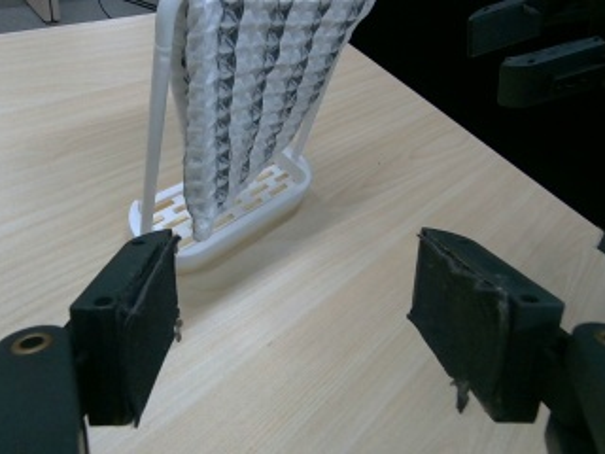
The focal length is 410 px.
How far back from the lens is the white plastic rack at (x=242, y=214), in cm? 32.1
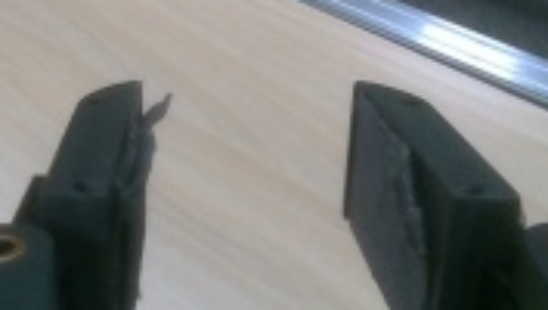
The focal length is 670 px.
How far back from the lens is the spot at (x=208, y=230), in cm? 34.8
